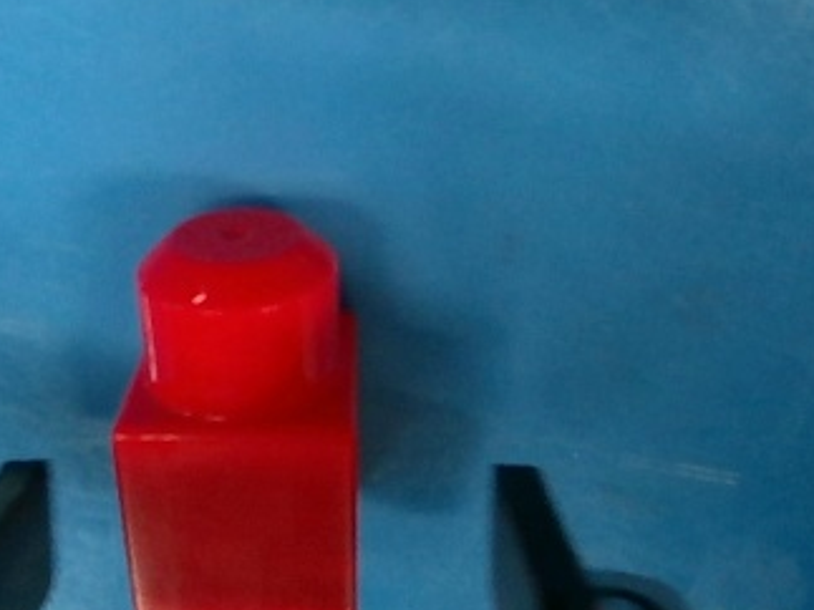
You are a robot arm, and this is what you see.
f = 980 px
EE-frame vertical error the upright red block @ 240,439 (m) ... 0.031 up
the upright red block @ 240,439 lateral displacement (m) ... 0.001 left
